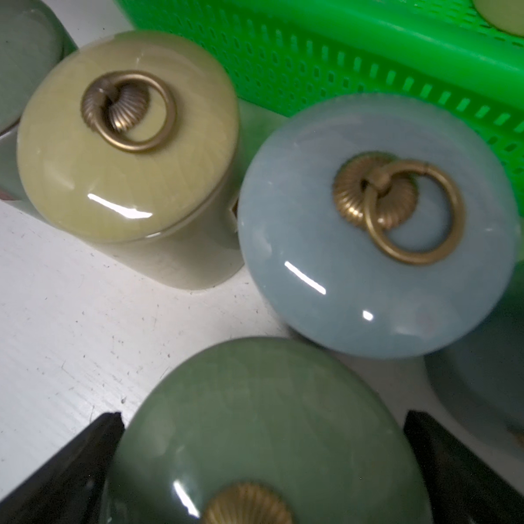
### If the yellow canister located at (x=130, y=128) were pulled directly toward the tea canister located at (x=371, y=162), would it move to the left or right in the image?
right

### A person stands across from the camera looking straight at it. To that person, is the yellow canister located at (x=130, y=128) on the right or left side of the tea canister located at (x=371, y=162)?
right

